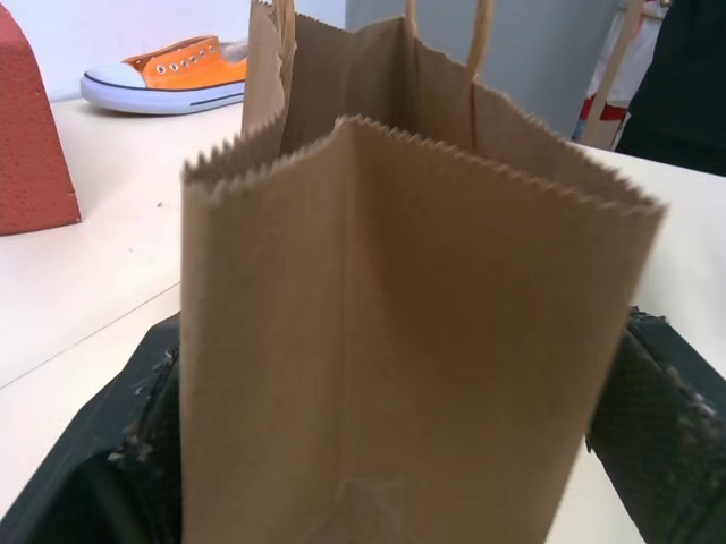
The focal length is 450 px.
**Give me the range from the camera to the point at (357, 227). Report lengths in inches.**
2.8in

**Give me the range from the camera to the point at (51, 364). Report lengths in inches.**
8.4in

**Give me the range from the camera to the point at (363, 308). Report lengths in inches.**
3.0in

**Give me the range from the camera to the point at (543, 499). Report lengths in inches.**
2.7in

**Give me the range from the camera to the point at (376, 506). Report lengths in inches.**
3.5in

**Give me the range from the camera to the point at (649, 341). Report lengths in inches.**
2.6in

